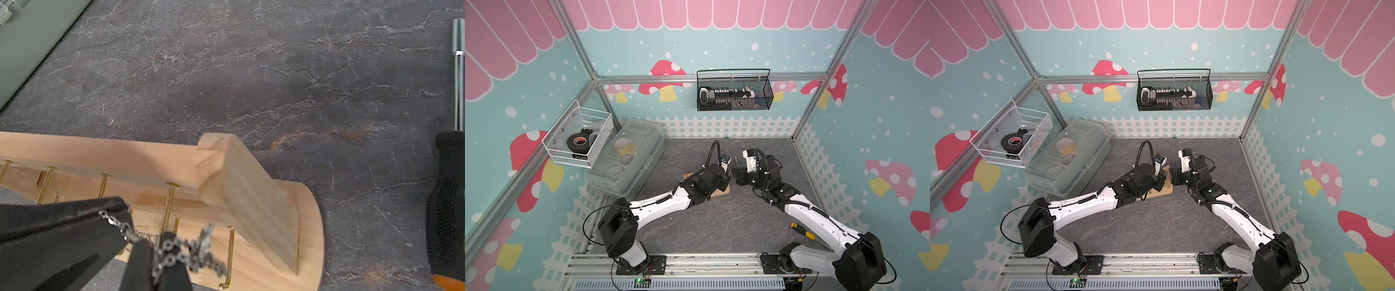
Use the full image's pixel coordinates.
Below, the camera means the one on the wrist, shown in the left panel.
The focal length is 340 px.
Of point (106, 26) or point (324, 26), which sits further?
point (106, 26)

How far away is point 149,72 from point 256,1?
0.512 feet

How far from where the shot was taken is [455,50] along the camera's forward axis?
0.326 metres

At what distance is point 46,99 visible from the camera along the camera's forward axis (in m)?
0.461

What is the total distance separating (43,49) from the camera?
477 millimetres

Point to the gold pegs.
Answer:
[169,206]

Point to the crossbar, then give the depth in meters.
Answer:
(73, 151), 0.175 meters

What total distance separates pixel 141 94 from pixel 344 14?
9.49 inches

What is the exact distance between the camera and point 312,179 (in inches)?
12.88

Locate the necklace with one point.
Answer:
(192, 244)

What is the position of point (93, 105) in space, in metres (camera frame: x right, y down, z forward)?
(-0.185, -0.047, 0.430)

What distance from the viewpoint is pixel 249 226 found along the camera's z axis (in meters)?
0.187

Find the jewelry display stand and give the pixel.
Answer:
(252, 196)

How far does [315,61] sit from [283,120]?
6.8cm

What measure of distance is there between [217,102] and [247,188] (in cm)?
21.8

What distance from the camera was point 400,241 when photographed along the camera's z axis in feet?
0.975

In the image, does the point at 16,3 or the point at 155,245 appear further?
the point at 16,3

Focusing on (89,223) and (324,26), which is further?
(324,26)

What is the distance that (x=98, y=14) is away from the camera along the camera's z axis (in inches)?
19.48

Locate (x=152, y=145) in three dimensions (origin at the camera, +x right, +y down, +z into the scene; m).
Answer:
(-0.038, 0.000, 0.160)

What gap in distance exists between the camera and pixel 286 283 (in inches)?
11.60
